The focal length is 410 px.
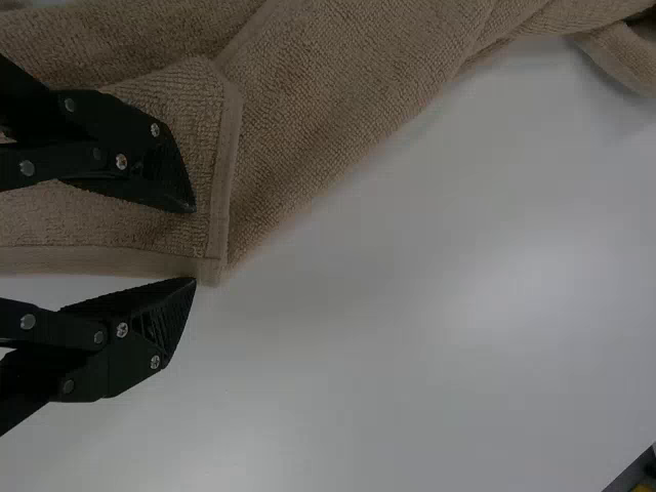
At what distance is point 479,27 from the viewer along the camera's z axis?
8.28 inches

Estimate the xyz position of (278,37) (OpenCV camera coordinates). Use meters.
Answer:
(-0.027, -0.101, 0.197)

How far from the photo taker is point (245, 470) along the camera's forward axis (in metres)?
0.25

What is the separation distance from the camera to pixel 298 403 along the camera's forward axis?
0.824 ft

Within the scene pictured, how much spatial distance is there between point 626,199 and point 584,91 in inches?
3.88

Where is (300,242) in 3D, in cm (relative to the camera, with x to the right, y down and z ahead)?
(-1.8, -0.1, 23.4)

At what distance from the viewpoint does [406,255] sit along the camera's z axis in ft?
0.85

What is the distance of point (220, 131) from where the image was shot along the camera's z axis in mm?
186

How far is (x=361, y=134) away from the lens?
20.8 centimetres

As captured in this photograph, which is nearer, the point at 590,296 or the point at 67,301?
the point at 67,301

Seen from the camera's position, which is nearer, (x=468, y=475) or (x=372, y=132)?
(x=372, y=132)

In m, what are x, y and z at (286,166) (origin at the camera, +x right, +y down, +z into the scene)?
(-0.023, -0.039, 0.204)

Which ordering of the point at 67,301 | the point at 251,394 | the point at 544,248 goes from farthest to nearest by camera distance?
the point at 544,248 → the point at 251,394 → the point at 67,301

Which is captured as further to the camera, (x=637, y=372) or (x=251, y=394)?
(x=637, y=372)

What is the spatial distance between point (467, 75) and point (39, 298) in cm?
27.3

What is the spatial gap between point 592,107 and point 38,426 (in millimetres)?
404

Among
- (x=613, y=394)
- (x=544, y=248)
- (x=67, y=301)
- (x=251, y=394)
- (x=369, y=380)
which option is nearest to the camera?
(x=67, y=301)

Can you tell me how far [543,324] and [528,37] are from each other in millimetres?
208

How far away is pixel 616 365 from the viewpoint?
1.153 ft

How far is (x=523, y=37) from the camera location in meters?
0.25

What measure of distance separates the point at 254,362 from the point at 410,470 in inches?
5.96

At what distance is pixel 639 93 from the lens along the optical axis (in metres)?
0.30

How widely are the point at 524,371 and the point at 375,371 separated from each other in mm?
132
